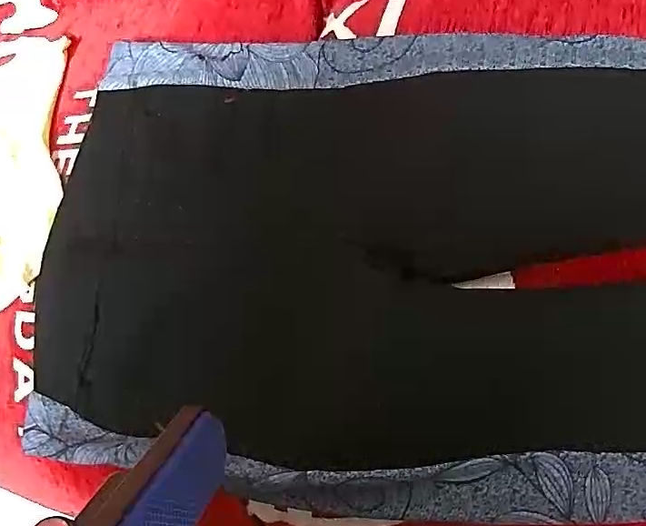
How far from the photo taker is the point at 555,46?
0.39 meters

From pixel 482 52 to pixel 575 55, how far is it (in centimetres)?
7.4

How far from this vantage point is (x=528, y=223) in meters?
0.36

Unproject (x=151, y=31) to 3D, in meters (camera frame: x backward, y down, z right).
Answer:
(-0.509, -0.223, -0.182)

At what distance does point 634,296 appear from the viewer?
32.1 centimetres

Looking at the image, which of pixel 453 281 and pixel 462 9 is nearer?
pixel 453 281

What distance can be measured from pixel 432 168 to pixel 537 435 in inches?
7.69

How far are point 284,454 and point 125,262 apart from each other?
189 millimetres

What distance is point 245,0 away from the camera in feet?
1.65

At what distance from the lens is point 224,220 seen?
41.1 cm

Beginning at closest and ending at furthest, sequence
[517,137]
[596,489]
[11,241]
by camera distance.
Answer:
[596,489]
[517,137]
[11,241]

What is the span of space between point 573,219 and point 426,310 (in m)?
0.12

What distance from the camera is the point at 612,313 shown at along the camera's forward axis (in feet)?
1.06

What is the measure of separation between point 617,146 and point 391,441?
0.850ft

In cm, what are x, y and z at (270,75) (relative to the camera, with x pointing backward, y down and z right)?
(-44.9, -15.4, -4.9)

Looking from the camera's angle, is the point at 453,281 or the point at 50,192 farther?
the point at 50,192

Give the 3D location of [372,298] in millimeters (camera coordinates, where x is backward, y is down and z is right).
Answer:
(-366, 24, 33)

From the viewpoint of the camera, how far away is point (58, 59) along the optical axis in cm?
51.6

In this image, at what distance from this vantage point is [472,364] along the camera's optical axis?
338 mm

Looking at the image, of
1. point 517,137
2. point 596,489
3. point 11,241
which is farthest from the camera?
point 11,241

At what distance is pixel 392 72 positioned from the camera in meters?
0.42

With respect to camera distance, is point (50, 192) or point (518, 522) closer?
point (518, 522)

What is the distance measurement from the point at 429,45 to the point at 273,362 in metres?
0.27
